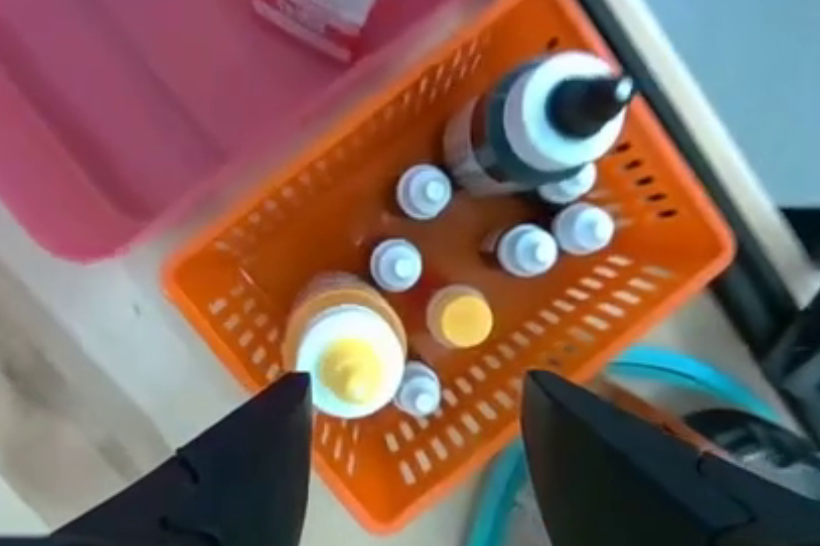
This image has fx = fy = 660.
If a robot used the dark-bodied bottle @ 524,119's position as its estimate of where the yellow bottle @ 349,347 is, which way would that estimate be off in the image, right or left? right
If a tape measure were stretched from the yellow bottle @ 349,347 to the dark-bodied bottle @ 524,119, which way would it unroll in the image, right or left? right
